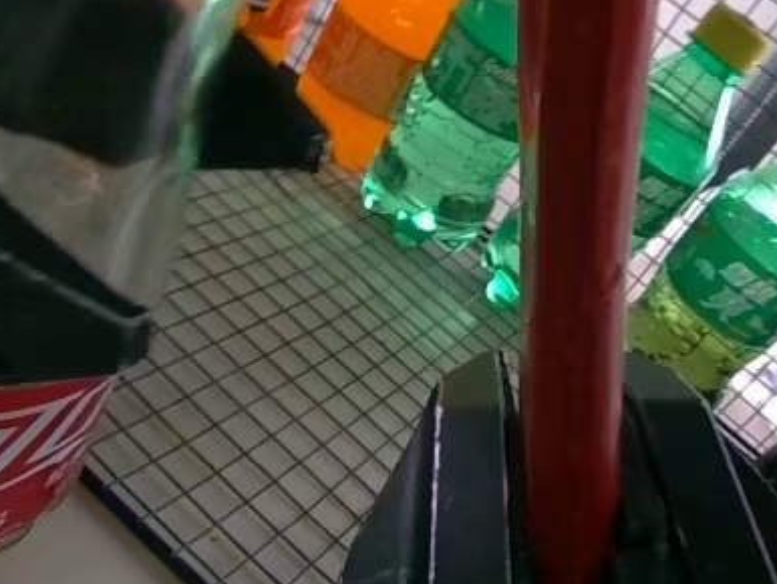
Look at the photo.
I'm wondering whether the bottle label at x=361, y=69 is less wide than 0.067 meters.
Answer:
Yes
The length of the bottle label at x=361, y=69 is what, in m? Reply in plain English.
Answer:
The object referred to as the bottle label at x=361, y=69 is roughly 0.048 meters long.
